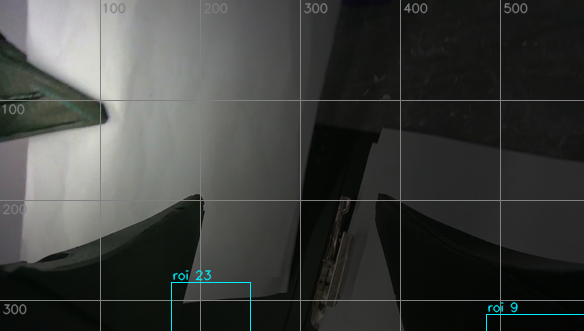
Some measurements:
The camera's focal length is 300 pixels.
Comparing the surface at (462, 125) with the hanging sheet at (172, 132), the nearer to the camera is the hanging sheet at (172, 132).
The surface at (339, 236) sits 11.8 in from the camera.
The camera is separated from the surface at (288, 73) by 9.4 in.
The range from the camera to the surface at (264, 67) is 9.1 in.
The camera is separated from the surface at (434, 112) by 10.8 in.
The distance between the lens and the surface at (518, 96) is 9.6 in.
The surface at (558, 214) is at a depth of 8.5 in.
